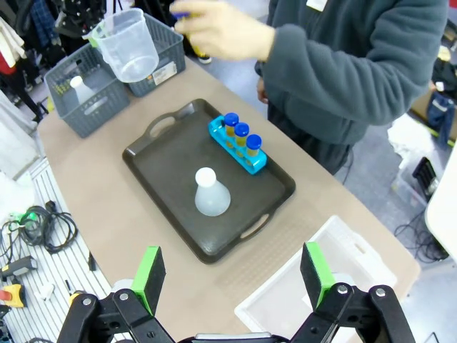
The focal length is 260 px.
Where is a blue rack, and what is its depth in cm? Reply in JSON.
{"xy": [253, 164], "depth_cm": 59.9}
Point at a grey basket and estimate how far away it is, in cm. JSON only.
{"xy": [84, 117], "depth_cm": 67.1}
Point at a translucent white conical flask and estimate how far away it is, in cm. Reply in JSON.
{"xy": [213, 194], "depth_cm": 53.2}
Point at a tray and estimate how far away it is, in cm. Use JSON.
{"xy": [166, 160], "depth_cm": 67.6}
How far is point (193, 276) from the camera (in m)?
0.550
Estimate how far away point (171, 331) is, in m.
0.497
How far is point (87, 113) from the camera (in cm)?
67.0
